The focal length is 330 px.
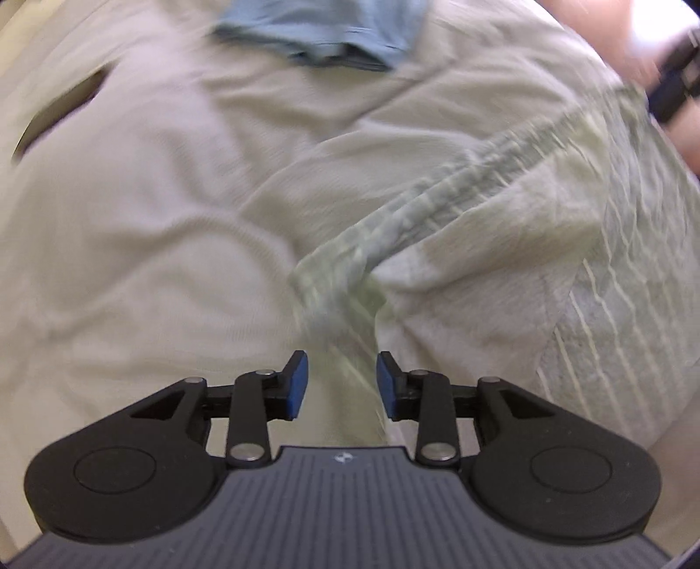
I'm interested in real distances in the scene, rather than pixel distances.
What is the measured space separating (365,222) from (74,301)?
282mm

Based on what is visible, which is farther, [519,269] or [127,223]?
[127,223]

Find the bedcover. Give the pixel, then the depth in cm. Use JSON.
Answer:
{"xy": [131, 219], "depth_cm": 22.4}

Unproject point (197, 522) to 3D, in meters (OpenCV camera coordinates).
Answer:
(-0.024, 0.039, 0.037)

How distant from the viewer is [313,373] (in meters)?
0.210

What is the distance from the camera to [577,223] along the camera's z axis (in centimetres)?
15.6

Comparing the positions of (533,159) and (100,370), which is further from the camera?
(100,370)

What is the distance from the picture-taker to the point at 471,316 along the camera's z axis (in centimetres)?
17.2

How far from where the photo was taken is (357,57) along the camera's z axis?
23.0cm

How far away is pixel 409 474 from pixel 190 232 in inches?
9.39

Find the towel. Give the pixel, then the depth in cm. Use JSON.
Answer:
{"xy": [437, 210], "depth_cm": 19.0}

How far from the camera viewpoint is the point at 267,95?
9.58 inches

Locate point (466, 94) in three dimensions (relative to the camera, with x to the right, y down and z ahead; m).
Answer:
(0.091, -0.140, 0.206)

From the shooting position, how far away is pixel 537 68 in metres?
0.197

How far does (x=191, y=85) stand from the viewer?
243 millimetres

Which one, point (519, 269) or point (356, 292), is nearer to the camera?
point (519, 269)

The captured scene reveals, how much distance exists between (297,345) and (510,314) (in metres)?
0.137

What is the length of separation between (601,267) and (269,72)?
1.001 feet

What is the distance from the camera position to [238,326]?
0.221m
